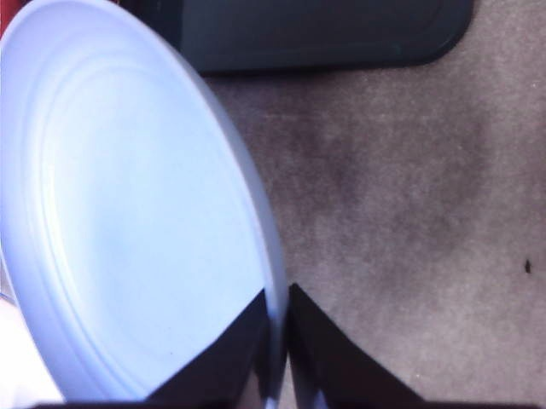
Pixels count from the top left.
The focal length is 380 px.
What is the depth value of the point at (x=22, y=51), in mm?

That's 158 millimetres.

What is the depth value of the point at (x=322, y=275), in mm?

That's 214 millimetres.

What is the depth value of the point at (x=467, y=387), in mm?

That's 173 millimetres.

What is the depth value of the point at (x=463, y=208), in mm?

That's 178 millimetres.

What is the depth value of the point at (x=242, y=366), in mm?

That's 75 millimetres.

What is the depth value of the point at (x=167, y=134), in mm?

That's 143 millimetres.

